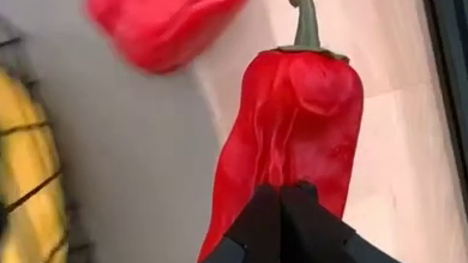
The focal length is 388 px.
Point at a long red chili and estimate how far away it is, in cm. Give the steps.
Location: (291, 129)
Opposite edges: (235, 121), (355, 144)
Size in pixels = √((355 - 235)² + (144 - 121)²) = 122 px
True size ≈ 3.7 cm
Distance = focal length · true size / size in pixels = 388 · 3.7 / 122 = 11.8 cm
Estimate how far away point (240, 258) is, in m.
0.07
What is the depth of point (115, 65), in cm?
24.1
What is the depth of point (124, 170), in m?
0.25
